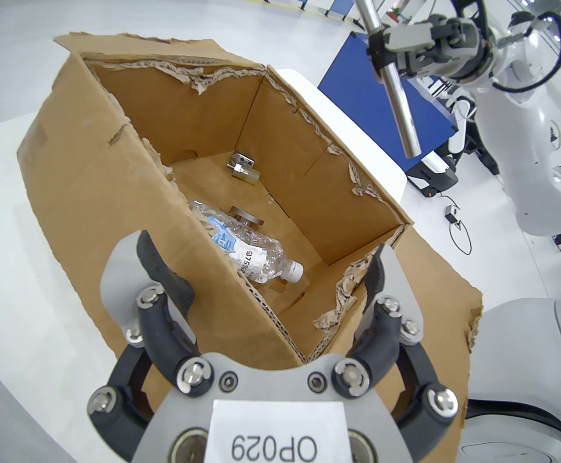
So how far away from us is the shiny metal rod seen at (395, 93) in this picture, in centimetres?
about 21.4 cm

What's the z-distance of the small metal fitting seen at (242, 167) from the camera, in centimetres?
about 37.6 cm

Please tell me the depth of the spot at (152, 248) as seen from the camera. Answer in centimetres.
about 9.4 cm

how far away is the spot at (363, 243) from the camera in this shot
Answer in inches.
about 12.3 in

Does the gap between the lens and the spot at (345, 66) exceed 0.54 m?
yes

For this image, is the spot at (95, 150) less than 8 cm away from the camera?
no

